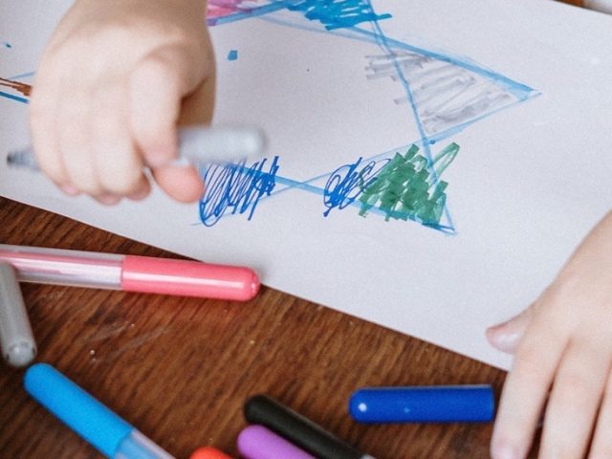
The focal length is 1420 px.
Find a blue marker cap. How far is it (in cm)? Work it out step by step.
Position in the image: (424, 404)
Edges: (349, 405), (494, 404)
Apparent size = √((494 - 349)² + (405 - 404)²) = 145 px
Actual size ≈ 5.7 cm
Depth = focal length · actual size / apparent size = 1420 · 5.7 / 145 = 55.8 cm
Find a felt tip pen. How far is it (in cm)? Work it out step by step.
Position in the image: (190, 147)
Edges: (7, 161), (265, 142)
Apparent size = √((265 - 7)² + (161 - 142)²) = 259 px
Actual size ≈ 9.6 cm
Depth = focal length · actual size / apparent size = 1420 · 9.6 / 259 = 52.6 cm
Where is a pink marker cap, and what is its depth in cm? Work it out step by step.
Position in the image: (188, 278)
Edges: (121, 273), (258, 285)
Apparent size = √((258 - 121)² + (285 - 273)²) = 138 px
Actual size ≈ 5.8 cm
Depth = focal length · actual size / apparent size = 1420 · 5.8 / 138 = 59.7 cm
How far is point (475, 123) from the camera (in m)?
0.67
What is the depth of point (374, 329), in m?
0.59
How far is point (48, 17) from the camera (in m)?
0.73
